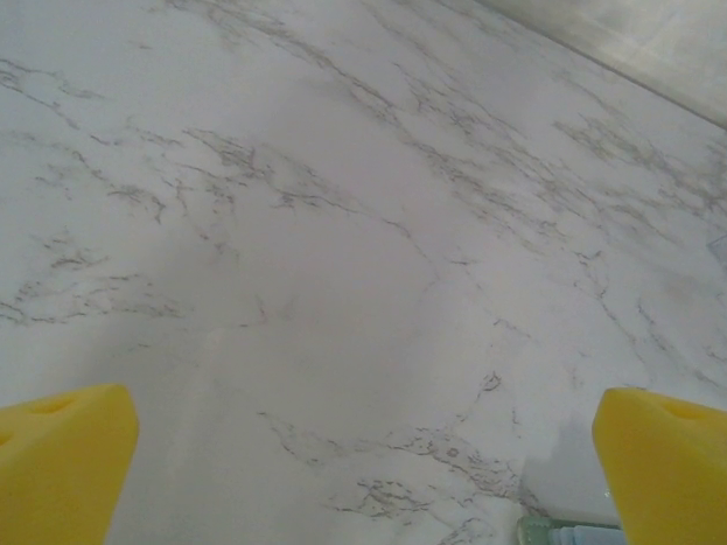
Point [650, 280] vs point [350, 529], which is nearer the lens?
Point [350, 529]
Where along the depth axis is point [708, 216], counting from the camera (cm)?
About 42.7 cm
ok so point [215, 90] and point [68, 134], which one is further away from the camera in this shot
Point [215, 90]
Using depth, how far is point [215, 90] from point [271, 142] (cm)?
About 4.6 cm
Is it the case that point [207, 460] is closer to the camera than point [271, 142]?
Yes
